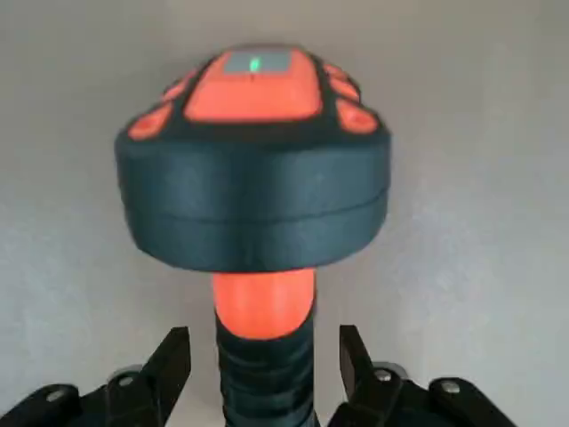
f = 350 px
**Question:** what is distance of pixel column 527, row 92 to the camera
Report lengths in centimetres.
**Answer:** 14.8 cm

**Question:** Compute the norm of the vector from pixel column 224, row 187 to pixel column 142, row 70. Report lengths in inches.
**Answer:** 4.1 in

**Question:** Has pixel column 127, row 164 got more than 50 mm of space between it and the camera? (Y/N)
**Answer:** Y

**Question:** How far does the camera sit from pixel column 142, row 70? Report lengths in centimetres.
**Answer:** 14.6 cm

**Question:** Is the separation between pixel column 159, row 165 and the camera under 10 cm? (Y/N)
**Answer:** Y

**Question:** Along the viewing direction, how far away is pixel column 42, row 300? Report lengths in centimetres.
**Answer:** 16.9 cm

